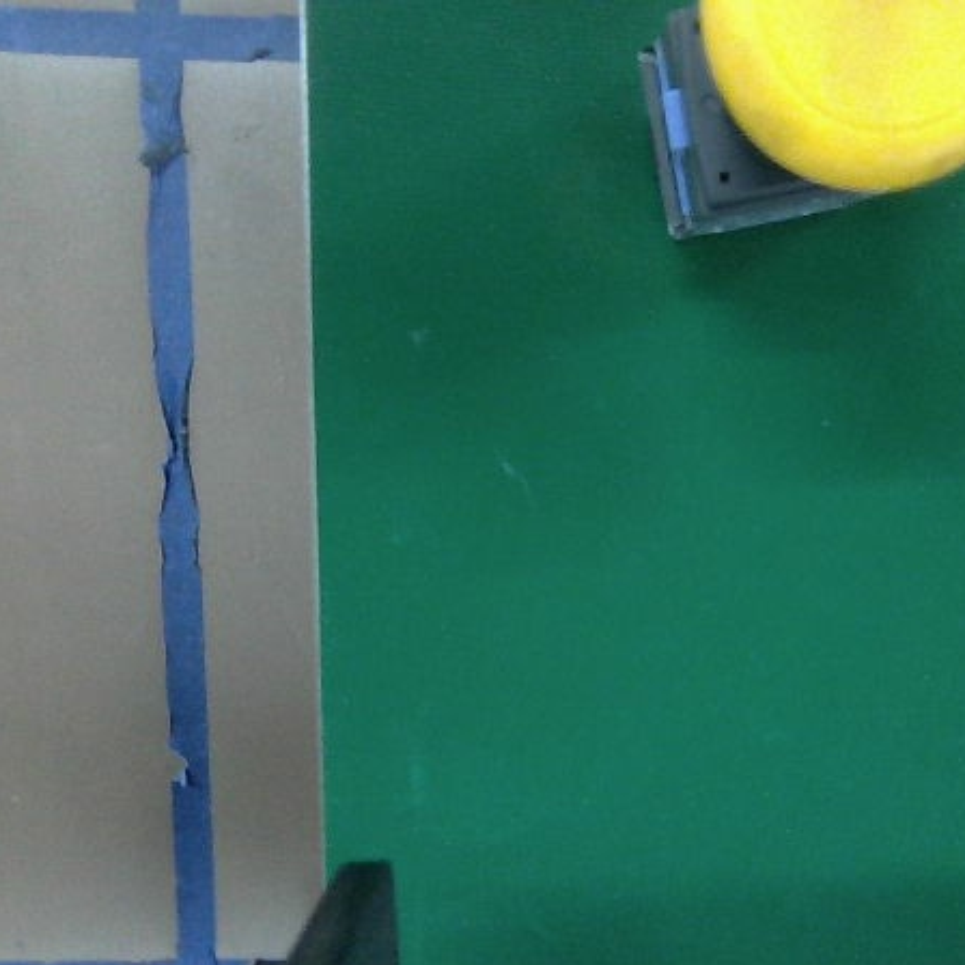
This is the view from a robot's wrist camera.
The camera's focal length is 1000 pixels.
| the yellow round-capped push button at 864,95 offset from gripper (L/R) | Right 16 millimetres. |
